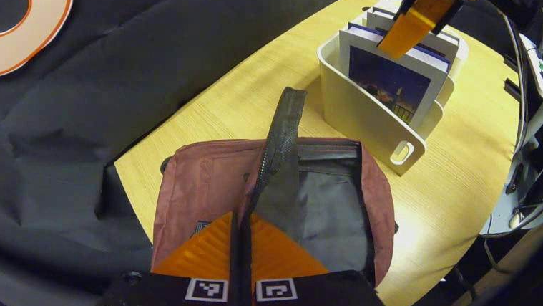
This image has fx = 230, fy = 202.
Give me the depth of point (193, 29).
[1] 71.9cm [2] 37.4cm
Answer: 2
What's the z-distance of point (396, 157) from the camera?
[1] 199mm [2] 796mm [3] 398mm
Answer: 3
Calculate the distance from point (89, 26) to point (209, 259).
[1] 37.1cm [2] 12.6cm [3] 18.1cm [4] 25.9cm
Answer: 1
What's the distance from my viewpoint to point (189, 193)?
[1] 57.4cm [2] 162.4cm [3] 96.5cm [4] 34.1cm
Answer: 4
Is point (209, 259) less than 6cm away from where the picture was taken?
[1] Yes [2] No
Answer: 2
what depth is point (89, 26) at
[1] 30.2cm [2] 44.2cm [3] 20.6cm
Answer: 3
